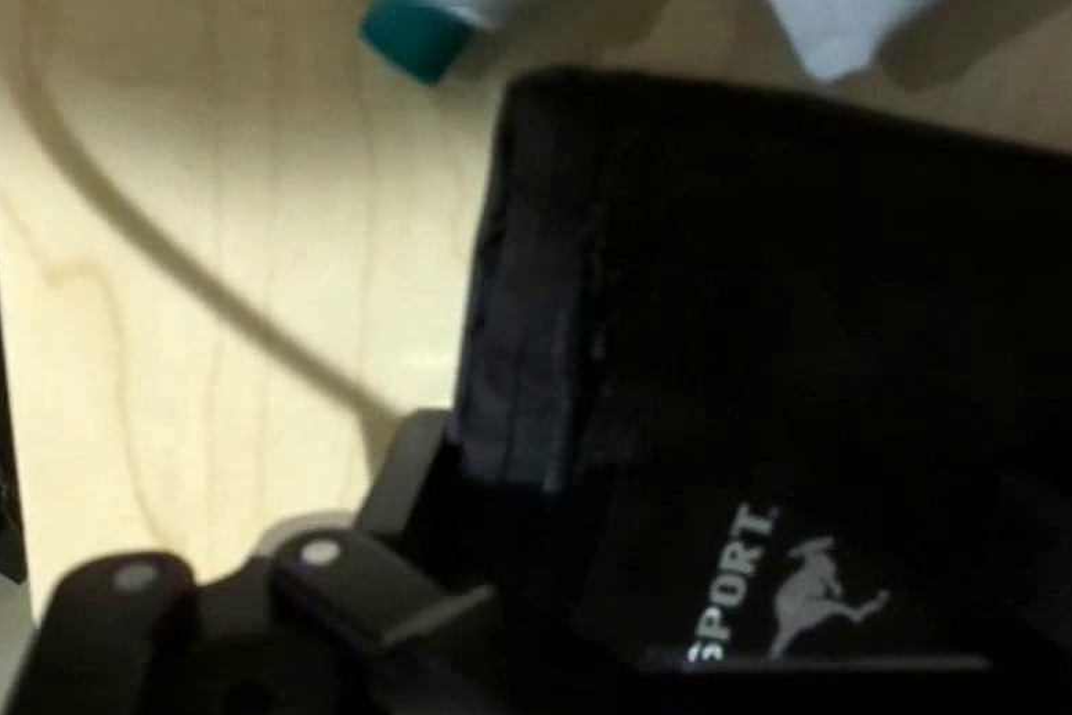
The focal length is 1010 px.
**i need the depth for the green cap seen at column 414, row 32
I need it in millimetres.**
about 114 millimetres

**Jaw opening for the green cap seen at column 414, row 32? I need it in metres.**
about 0.011 metres

